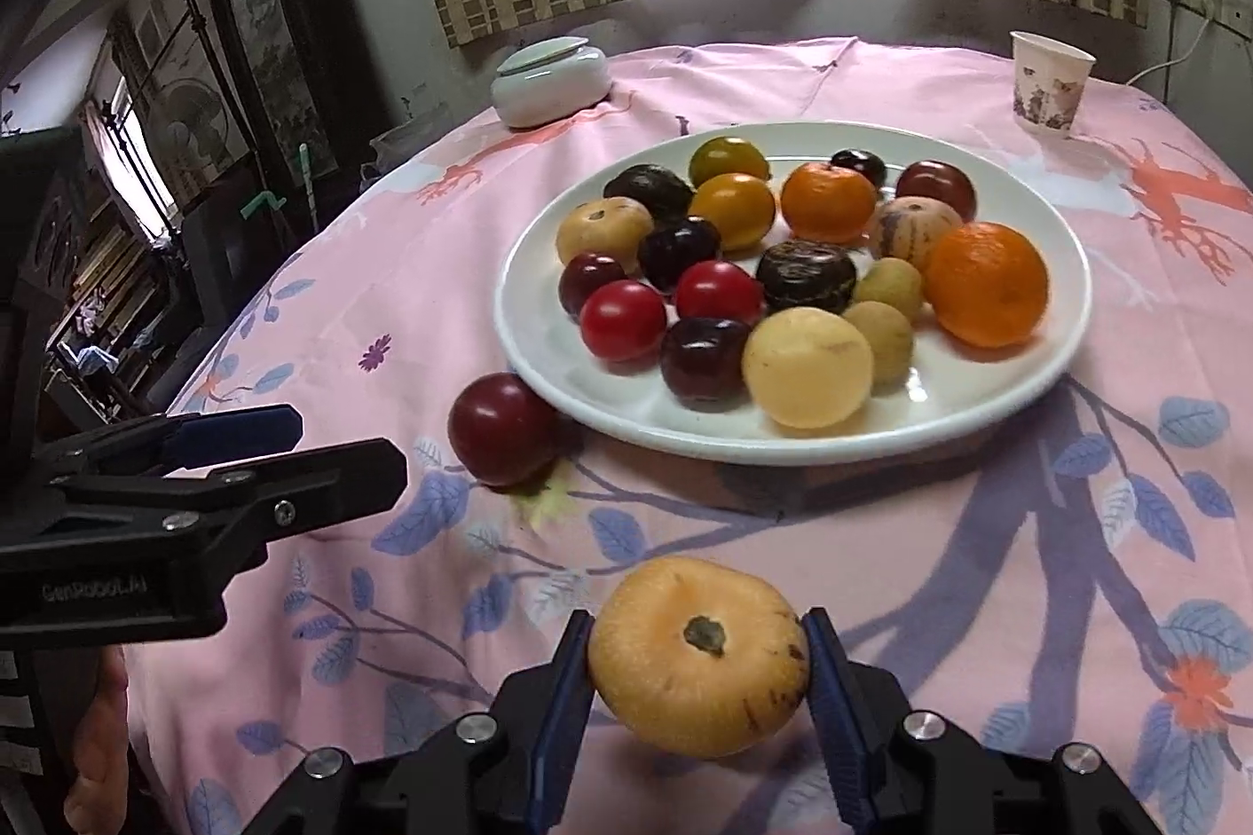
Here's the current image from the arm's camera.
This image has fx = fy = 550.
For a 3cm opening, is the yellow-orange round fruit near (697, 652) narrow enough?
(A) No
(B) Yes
(A)
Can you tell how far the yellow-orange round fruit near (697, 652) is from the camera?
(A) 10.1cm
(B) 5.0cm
(A)
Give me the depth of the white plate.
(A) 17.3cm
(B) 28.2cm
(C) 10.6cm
(A)
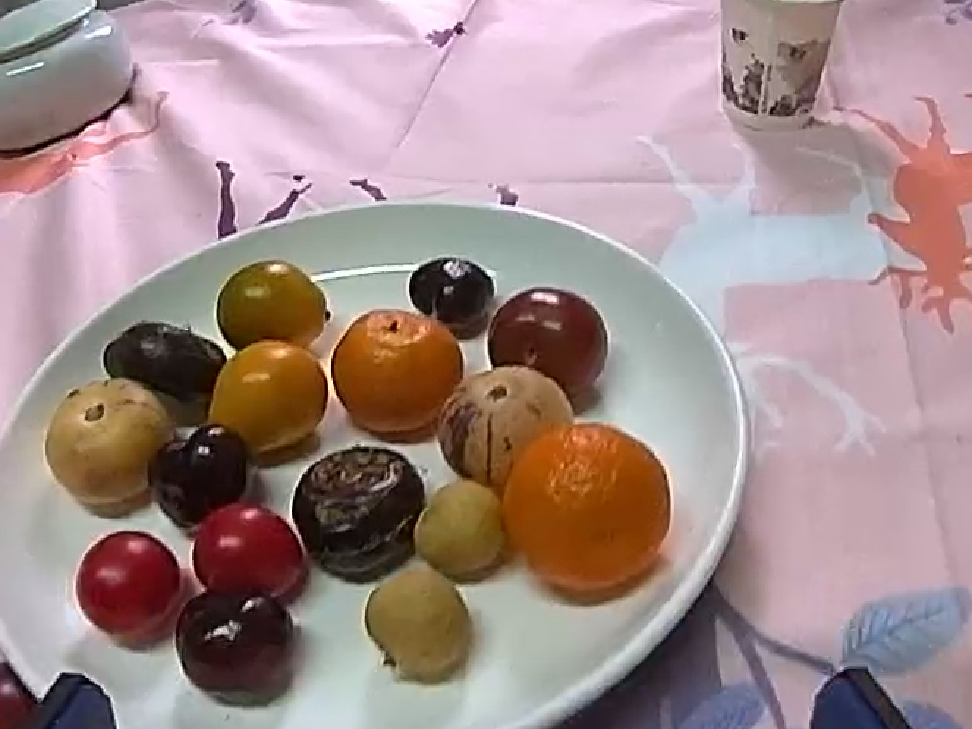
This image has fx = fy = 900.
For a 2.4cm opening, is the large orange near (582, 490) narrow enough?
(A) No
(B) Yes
(A)
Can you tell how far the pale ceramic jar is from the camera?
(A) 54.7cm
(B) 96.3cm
(A)
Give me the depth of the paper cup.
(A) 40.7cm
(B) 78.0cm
(A)
